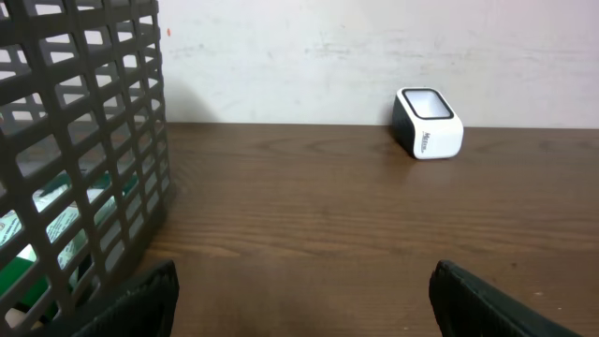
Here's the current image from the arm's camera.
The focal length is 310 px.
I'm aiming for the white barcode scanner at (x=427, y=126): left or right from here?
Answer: right
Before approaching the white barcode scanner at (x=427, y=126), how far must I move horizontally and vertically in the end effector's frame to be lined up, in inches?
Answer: 7.8 inches to the right, 3.1 inches down
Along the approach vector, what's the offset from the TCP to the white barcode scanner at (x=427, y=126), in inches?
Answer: 15.4 inches
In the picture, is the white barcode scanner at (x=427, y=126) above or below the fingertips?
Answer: above
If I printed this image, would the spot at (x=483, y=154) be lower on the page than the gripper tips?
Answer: no
